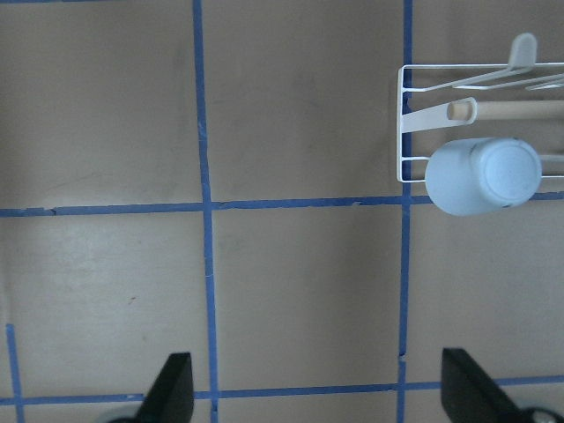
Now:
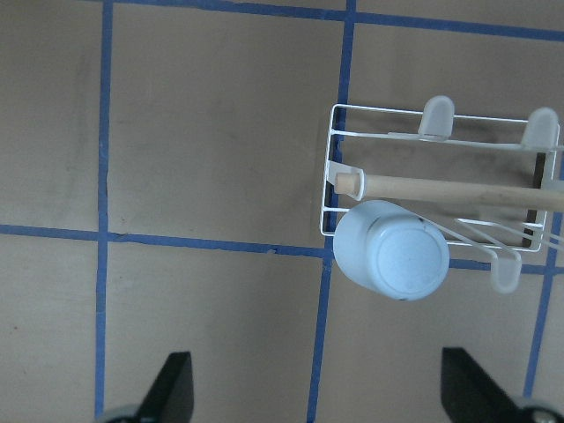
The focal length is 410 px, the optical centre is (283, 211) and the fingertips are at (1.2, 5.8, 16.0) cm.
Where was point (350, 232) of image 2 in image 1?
[446, 164]
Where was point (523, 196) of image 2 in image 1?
out of view
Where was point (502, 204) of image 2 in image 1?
out of view
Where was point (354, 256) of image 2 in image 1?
[455, 182]
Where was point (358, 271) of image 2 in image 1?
[460, 193]
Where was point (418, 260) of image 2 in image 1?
[517, 171]
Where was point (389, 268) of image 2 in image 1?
[495, 180]
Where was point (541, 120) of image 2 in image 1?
out of view
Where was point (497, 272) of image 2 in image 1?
out of view
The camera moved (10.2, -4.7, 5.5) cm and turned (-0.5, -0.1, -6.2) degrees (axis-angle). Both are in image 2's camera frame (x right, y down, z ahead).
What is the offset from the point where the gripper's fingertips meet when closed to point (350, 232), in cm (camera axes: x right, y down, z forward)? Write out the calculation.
Match in image 1: (446, 164)
Lens distortion: small
Without the rotation = (446, 164) rotated by (0.5, 0.1, 6.2) degrees = (451, 178)
Disparity in x = 451 − 350 = 101 px
Pixels from centre = 451 − 283 = 168 px
Depth = (focal length × move right − pixels from centre × move ahead) / disparity = (410 × 10.2 − 168 × 5.5) / 101 = (4182 − 924) / 101 = 3258 / 101 = 32.3 cm
Right of the camera = (x − centre x) × depth / focal length = (350 − 283) × 32.3 / 410 = 5.3 cm
Down from the camera = (y − centre y) × depth / focal length = (232 − 211) × 32.3 / 410 = 1.7 cm
From the fingertips = (right, down, depth) − fingertips = (5.3, 1.7, 32.3) − (1.2, 5.8, 16.0) = (4.1, -4.1, 16.3) cm
Between the fingers? no
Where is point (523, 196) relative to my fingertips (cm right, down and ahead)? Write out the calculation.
Match in image 1: out of view, so can't triangulate
Depth ≈ 25.1 cm
Right of the camera = (x − centre x) × depth / focal length = (523 − 283) × 25.1 / 410 = 14.7 cm
Down from the camera = (y − centre y) × depth / focal length = (196 − 211) × 25.1 / 410 = -0.9 cm
From the fingertips = (right, down, depth) − fingertips = (14.7, -0.9, 25.1) − (1.2, 5.8, 16.0) = (13.5, -6.7, 9.1) cm
Between the fingers? no
